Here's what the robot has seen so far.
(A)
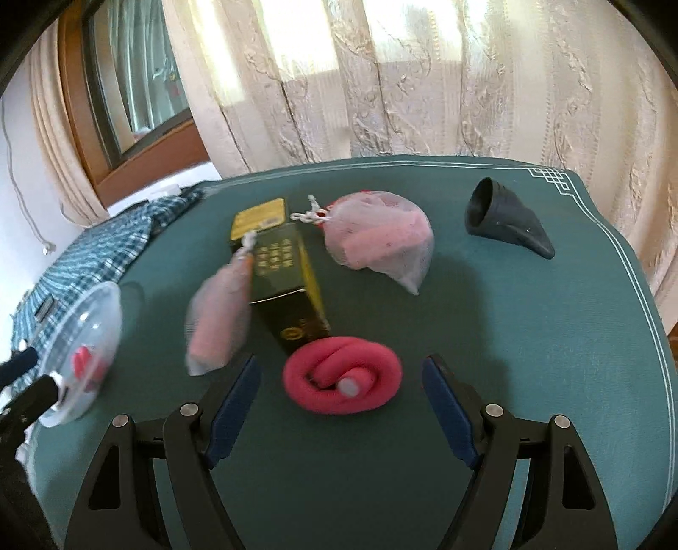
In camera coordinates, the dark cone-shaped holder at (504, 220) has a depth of 17.2 centimetres.
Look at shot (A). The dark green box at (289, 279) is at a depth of 13.3 centimetres.
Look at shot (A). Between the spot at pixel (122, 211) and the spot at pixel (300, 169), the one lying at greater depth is the spot at pixel (122, 211).
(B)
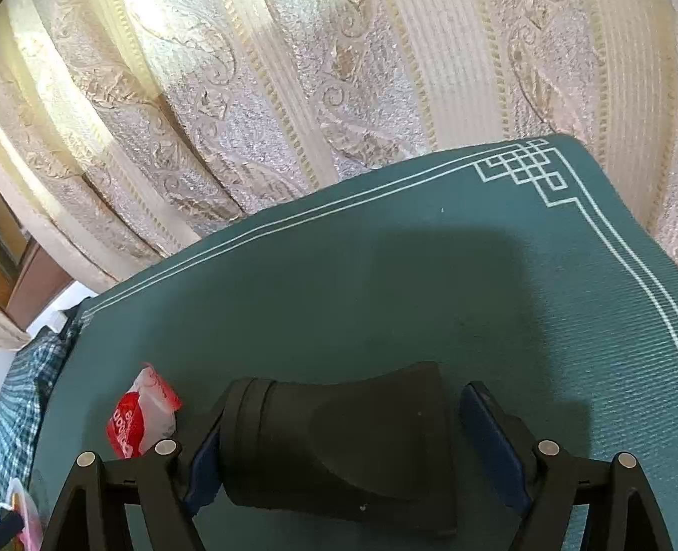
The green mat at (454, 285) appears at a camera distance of 16.0 centimetres.
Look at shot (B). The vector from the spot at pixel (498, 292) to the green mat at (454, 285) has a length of 2.5 centimetres.
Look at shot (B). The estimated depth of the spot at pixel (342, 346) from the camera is 16.3 centimetres.
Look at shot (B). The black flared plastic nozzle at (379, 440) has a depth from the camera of 8.7 centimetres.
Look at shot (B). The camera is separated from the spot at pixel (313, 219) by 27.2 centimetres.
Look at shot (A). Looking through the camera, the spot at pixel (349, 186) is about 35.1 centimetres away.
